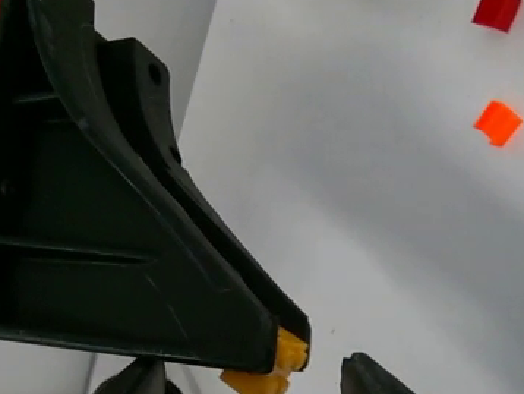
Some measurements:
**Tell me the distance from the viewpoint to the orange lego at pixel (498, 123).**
It's roughly 27.9 centimetres from the lens.

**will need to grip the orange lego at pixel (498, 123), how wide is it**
1.8 centimetres, roughly.

